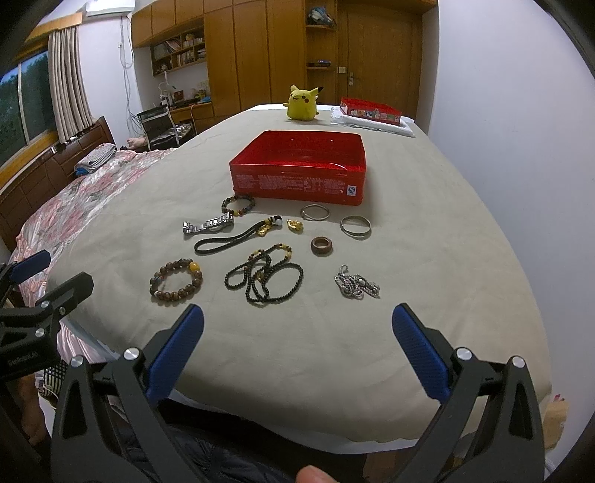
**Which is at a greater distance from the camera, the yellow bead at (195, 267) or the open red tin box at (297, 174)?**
the open red tin box

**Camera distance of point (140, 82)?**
~201.0 centimeters

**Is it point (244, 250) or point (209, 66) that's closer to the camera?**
point (244, 250)

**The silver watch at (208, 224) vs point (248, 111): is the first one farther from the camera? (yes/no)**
no

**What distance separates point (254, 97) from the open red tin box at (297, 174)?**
~228.3 centimeters

